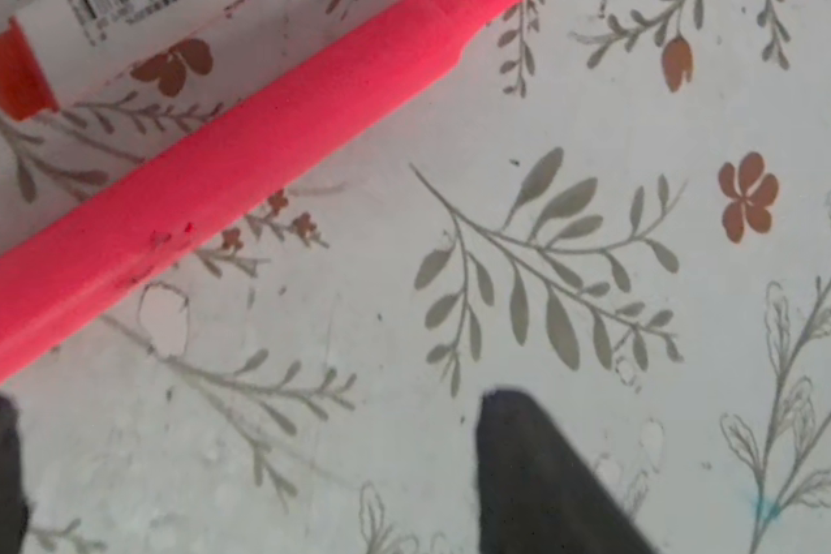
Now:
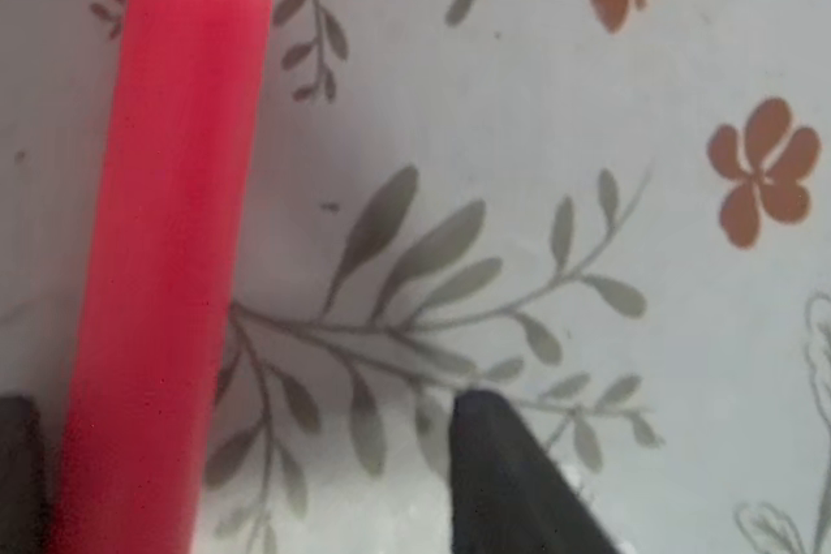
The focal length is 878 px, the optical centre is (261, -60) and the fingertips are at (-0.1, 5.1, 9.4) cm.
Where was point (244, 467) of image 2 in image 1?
[449, 318]
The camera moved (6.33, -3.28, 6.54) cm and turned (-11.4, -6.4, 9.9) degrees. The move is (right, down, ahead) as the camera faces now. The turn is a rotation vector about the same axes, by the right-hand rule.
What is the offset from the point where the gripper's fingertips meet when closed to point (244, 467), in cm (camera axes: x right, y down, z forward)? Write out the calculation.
Same point in image 1: (449, 318)
Lens distortion: small
Corrected for the turn = (449, 318) rotated by (11.4, 6.4, -9.9) degrees = (587, 90)
Parallax in y = 90 - 467 = -377 px
Pixels from centre = 90 - (-60) = 150 px
Depth = (focal length * move down - pixels from centre * move ahead) / parallax = (878 * (-3.28) - 150 * 6.54) / (-377) = (-2879.84 - 981) / (-377) = -3860.84 / (-377) = 10.2 cm
Right of the camera ≈ -0.2 cm
Down from the camera ≈ 5.7 cm
From the fingertips = (right, down, depth) - fingertips = (-0.2, 5.7, 10.2) - (-0.1, 5.1, 9.4) = (-0.1, 0.6, 0.8) cm
If I closed now, would that point be between the fingertips? yes
